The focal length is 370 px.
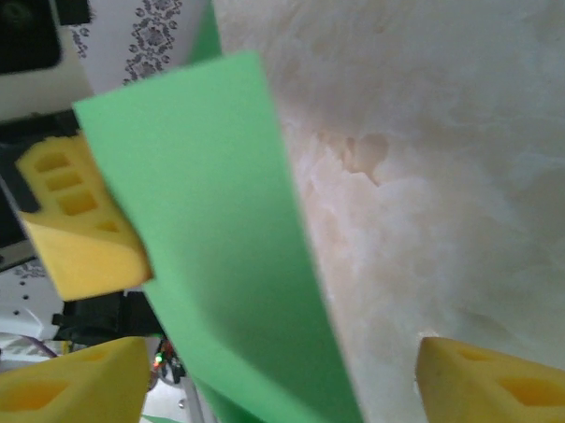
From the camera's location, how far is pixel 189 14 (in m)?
0.645

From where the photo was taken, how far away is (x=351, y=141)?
233 mm

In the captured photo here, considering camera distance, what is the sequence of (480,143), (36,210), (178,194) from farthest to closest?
(480,143), (36,210), (178,194)

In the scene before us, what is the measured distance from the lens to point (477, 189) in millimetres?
154

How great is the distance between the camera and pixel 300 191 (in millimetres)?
278

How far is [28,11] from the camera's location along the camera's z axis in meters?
0.128

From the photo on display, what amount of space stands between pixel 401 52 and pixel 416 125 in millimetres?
48

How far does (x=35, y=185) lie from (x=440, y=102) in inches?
6.82

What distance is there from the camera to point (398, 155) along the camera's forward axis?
0.646 ft

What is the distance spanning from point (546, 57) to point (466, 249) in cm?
7.9

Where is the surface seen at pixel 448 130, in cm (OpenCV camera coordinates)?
(7.7, -3.8, 17.1)

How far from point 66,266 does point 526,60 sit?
183 mm

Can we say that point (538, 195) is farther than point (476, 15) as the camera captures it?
No

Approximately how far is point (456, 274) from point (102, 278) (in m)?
0.138

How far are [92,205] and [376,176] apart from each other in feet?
0.481

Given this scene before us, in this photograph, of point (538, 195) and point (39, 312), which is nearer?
point (538, 195)

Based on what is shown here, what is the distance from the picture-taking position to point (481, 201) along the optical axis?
0.152 m

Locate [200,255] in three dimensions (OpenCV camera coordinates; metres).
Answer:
(-0.020, 0.011, 0.088)

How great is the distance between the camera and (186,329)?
0.368 ft

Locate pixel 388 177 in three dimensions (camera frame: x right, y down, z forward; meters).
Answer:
(0.058, -0.018, 0.200)

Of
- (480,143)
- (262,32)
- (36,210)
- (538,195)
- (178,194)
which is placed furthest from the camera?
(262,32)

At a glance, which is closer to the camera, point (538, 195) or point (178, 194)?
point (178, 194)

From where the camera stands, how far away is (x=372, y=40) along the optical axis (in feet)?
0.751
